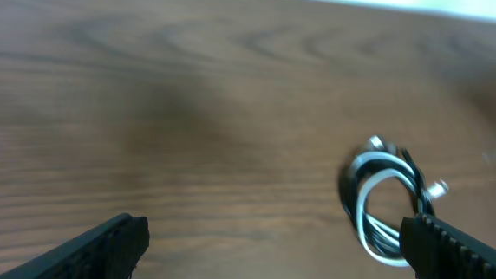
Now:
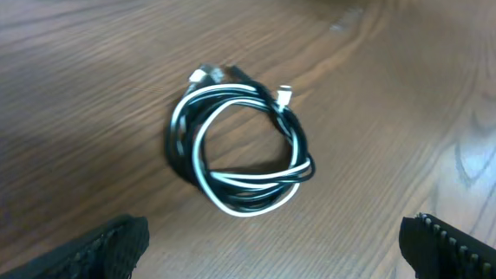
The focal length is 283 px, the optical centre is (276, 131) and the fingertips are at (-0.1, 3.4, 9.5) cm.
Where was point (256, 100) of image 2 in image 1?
[410, 181]
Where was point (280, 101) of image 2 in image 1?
[431, 191]
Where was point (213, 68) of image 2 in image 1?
[389, 141]
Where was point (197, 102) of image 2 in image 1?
[374, 162]
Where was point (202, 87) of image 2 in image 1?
[379, 151]
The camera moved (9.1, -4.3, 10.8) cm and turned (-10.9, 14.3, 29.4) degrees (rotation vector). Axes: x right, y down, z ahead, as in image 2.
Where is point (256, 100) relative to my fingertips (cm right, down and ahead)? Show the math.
In image 1: (410, 181)
Lens distortion: small
With the camera's turn undone = (410, 181) rotated by (10.9, -14.3, -29.4) degrees = (328, 77)
Disparity in x = 328 - 256 = 72 px
Pixels from centre = 328 - 276 = 52 px
Depth = (focal length * move right - pixels from centre * move ahead) / disparity = (283 * 9.1 - 52 * 10.8) / 72 = (2575.3 - 561.6) / 72 = 2013.7 / 72 = 28.0 cm
Right of the camera = (x - centre x) * depth / focal length = (256 - 276) * 28.0 / 283 = -2.0 cm
Down from the camera = (y - centre y) * depth / focal length = (100 - 131) * 28.0 / 283 = -3.1 cm
Offset = (right, down, depth) - fingertips = (-2.0, -3.1, 28.0) - (-0.1, 3.4, 9.5) = (-1.9, -6.5, 18.5) cm
Is that point where the fingertips would close? no
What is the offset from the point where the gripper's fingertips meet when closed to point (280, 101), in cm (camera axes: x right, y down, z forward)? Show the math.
In image 1: (431, 191)
Lens distortion: small
With the camera's turn undone = (431, 191) rotated by (10.9, -14.3, -29.4) degrees = (347, 77)
Disparity in x = 347 - 280 = 67 px
Pixels from centre = 347 - 276 = 71 px
Depth = (focal length * move right - pixels from centre * move ahead) / disparity = (283 * 9.1 - 71 * 10.8) / 67 = (2575.3 - 766.8) / 67 = 1808.5 / 67 = 27.0 cm
Right of the camera = (x - centre x) * depth / focal length = (280 - 276) * 27.0 / 283 = 0.4 cm
Down from the camera = (y - centre y) * depth / focal length = (101 - 131) * 27.0 / 283 = -2.9 cm
Offset = (right, down, depth) - fingertips = (0.4, -2.9, 27.0) - (-0.1, 3.4, 9.5) = (0.5, -6.3, 17.5) cm
Is that point where the fingertips would close? no
